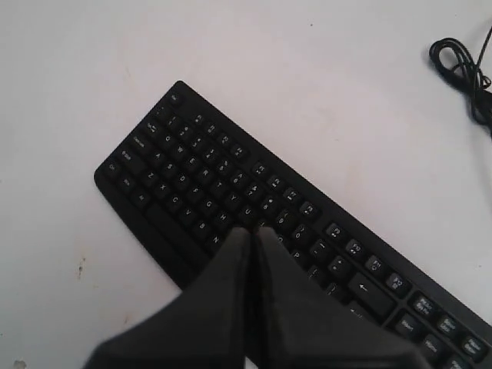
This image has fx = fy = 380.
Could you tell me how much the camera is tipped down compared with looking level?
68°
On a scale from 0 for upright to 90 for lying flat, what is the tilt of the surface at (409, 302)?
89°
